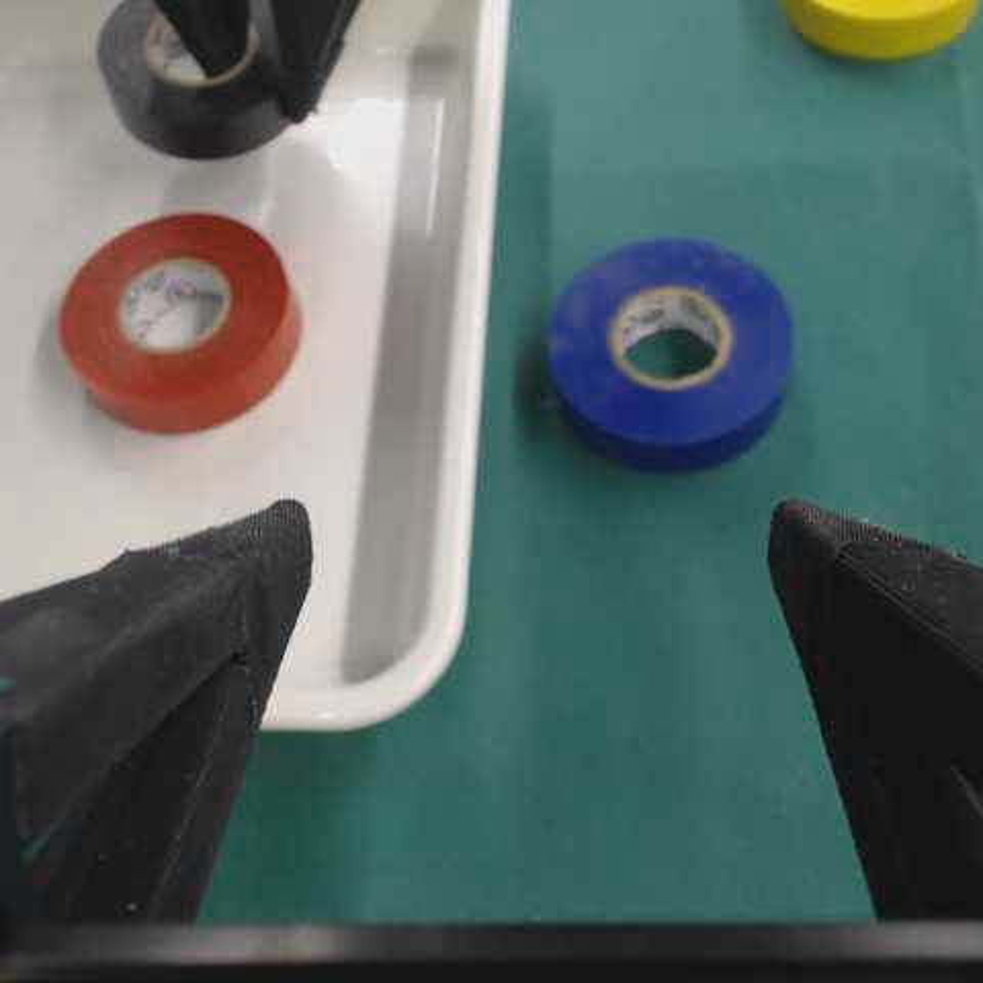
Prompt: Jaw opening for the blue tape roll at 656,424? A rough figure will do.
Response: 3 in

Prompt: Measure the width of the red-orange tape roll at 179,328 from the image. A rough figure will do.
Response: 3 in

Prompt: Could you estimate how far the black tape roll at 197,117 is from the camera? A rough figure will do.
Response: 16 in

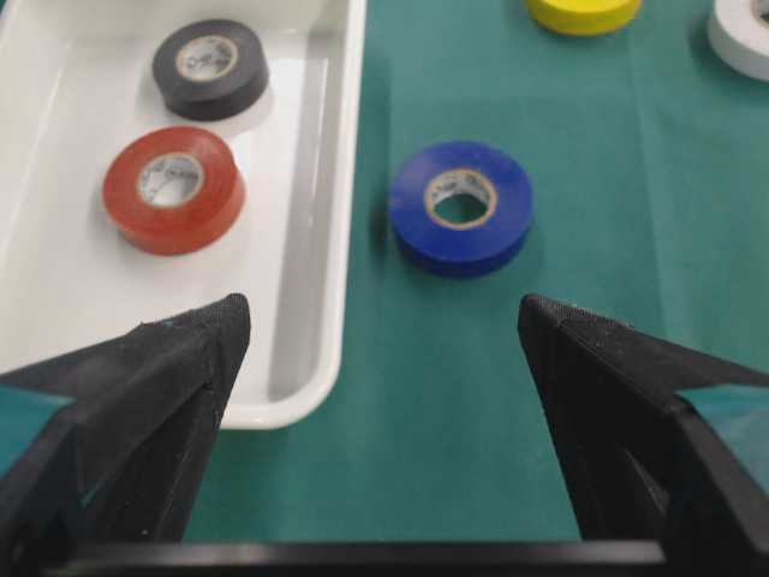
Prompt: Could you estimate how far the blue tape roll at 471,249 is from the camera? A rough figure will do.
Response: 15 in

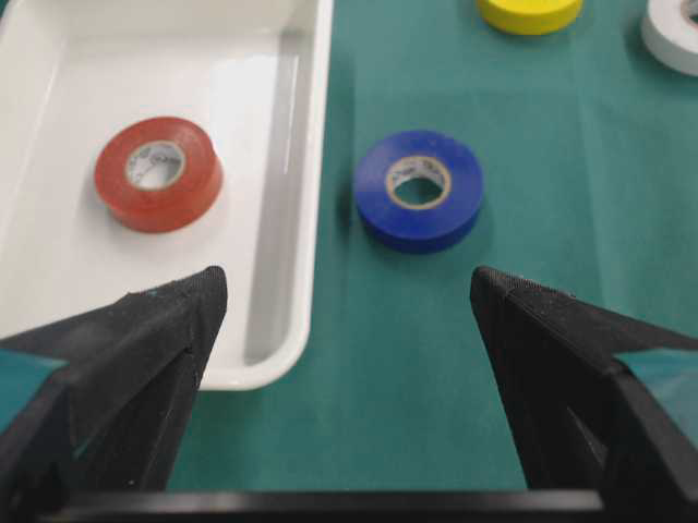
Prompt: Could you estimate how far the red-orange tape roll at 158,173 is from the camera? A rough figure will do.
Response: 17 in

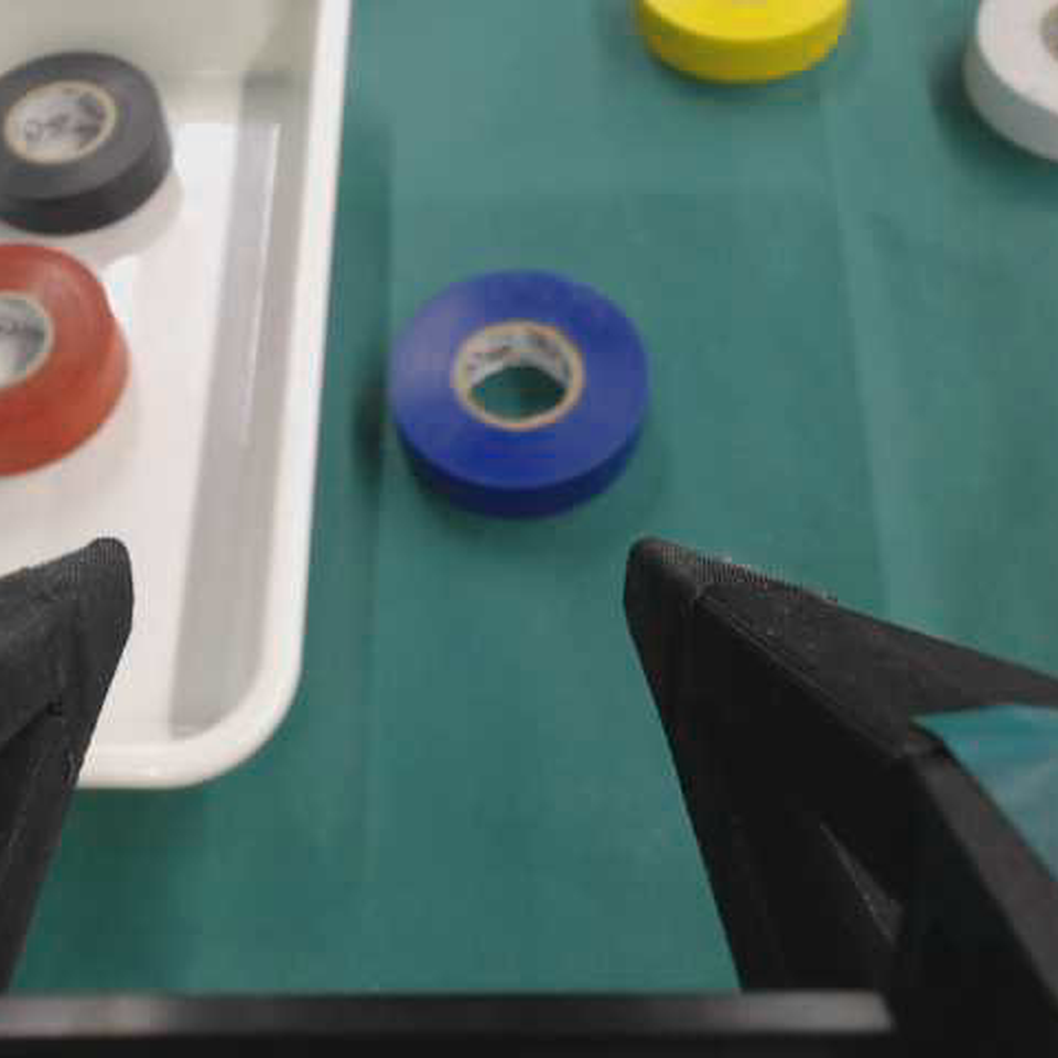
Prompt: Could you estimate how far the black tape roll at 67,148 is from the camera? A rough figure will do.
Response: 19 in

